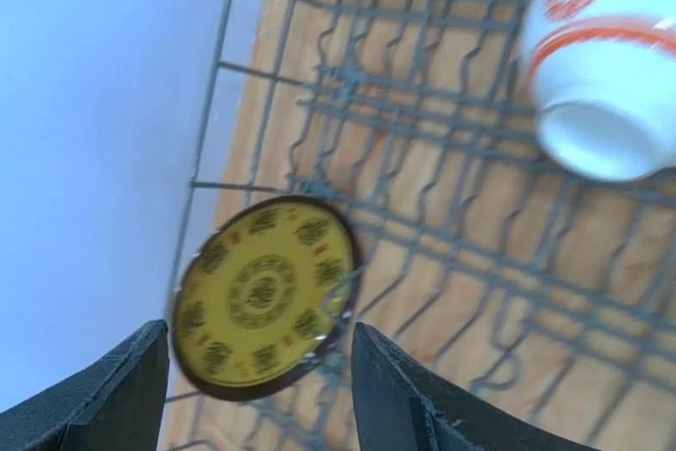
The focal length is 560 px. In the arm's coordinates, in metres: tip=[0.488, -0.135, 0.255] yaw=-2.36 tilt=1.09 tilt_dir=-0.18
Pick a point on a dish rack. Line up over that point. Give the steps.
Dish rack: at (584, 296)
Going straight down, the gripper lands at: (572, 290)
Gap right in the image ≈ 0.006 m
Gap up in the image ≈ -0.003 m
Image right, in the arm's axes = (cos(yaw), sin(yaw)) = (cos(-2.36), sin(-2.36)) = (-0.710, -0.704)
Image up, in the arm's axes = (-sin(yaw), cos(yaw)) = (0.704, -0.710)
Move = gap right × image right + gap up × image up = 0.006 × (-0.710, -0.704) + (-0.003) × (0.704, -0.710) = (-0.006, -0.002) m
Target = tip + move = (0.488, -0.135) + (-0.006, -0.002) = (0.482, -0.137) m
Length of the move = √((-0.006)² + (-0.002)²) = 0.006 m
Lined up already (within 0.02 m)? 0.006 < 0.02, so yes
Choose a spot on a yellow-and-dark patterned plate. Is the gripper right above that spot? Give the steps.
Yellow-and-dark patterned plate: at (268, 289)
Going straight down, the gripper lands at: (572, 290)
Gap right in the image ≈ -0.169 m
Gap up in the image ≈ -0.008 m
Image right, in the arm's axes = (cos(yaw), sin(yaw)) = (cos(-2.36), sin(-2.36)) = (-0.710, -0.704)
Image up, in the arm's axes = (-sin(yaw), cos(yaw)) = (0.704, -0.710)
Move = gap right × image right + gap up × image up = -0.169 × (-0.710, -0.704) + (-0.008) × (0.704, -0.710) = (0.114, 0.125) m
Target = tip + move = (0.488, -0.135) + (0.114, 0.125) = (0.602, -0.010) m
Length of the move = √(0.114² + 0.125²) = 0.169 m
Lined up (within 0.02 m)? 0.169 ≥ 0.02, so no
